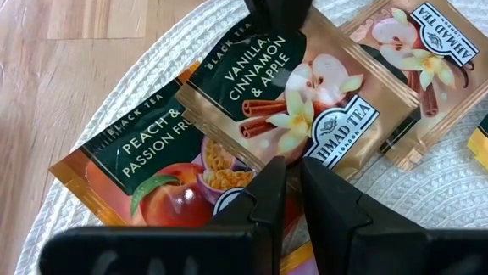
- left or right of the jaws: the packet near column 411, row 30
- Right.
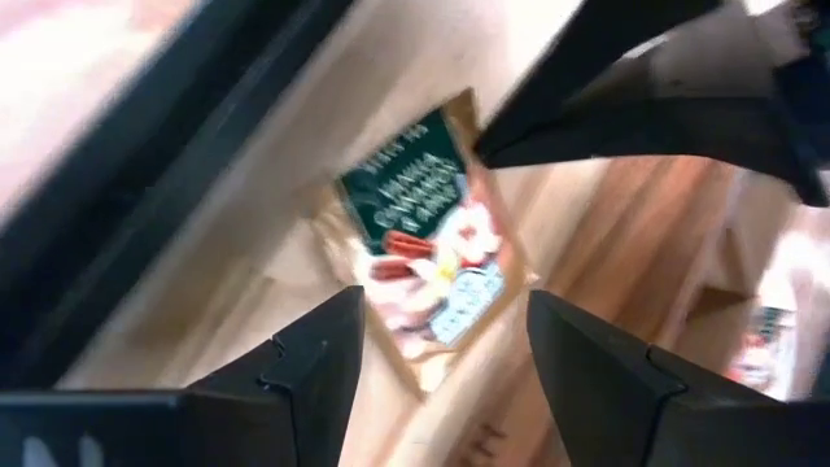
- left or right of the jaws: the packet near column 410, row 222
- Left.
